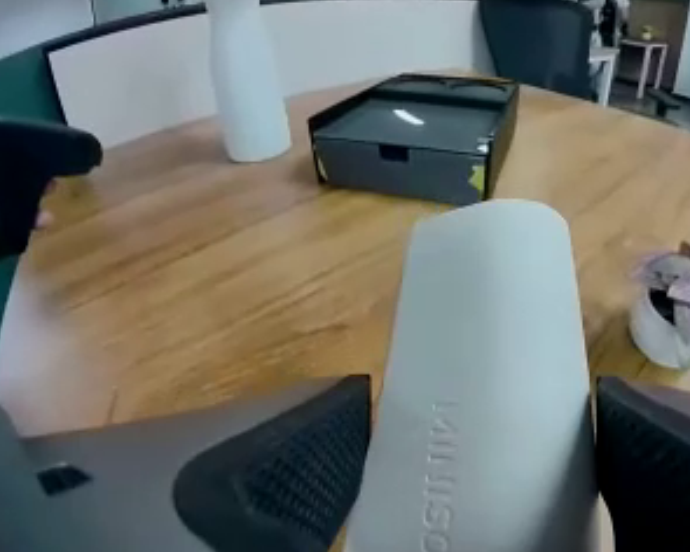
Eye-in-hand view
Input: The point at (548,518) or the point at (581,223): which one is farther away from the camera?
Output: the point at (581,223)
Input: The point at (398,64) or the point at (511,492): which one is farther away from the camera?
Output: the point at (398,64)
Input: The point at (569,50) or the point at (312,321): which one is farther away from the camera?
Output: the point at (569,50)
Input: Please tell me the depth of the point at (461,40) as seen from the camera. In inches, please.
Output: 34.8 inches
